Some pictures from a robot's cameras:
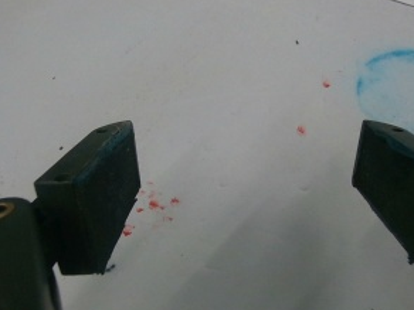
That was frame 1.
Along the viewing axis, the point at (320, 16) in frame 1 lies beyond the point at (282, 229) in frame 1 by 5.2 cm.
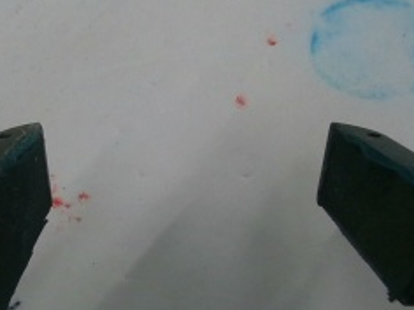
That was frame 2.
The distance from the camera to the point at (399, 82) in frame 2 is 13.8 cm.
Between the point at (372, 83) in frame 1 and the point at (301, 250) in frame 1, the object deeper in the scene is the point at (372, 83) in frame 1.
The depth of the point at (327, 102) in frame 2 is 13.9 cm.
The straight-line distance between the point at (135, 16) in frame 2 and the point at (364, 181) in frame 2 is 12.8 cm.
